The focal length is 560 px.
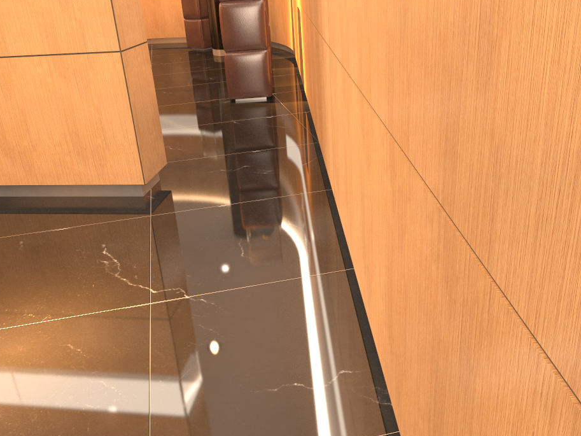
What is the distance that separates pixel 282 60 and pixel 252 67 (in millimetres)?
2635

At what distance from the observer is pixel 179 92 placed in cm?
670

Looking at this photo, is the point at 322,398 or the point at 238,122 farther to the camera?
the point at 238,122

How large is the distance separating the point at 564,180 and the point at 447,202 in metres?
0.41

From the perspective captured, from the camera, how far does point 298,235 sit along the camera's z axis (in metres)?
3.03

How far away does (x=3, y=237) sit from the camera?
3.25m

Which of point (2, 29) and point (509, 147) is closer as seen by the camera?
point (509, 147)

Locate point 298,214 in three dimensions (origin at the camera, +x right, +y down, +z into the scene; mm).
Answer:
(44, -19, 3283)

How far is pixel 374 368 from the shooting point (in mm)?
2029

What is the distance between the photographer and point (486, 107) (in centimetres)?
75

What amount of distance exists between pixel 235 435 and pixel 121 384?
51 cm

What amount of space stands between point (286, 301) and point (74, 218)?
66.1 inches

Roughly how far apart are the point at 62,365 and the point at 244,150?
8.57 feet

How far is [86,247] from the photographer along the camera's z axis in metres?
3.06

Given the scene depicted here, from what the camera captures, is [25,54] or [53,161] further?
[53,161]

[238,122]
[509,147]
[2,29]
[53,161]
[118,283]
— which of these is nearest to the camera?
[509,147]

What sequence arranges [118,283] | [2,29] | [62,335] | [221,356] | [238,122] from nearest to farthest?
[221,356], [62,335], [118,283], [2,29], [238,122]

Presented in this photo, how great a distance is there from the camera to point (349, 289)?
252 cm

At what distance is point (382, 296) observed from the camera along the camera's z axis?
1741 millimetres

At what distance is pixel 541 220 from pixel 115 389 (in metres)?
1.77

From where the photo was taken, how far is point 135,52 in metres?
3.44

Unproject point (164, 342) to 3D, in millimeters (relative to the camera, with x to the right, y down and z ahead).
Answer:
(-503, 495, 2249)

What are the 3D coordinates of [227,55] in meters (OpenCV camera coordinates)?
(-0.65, -1.68, 5.82)
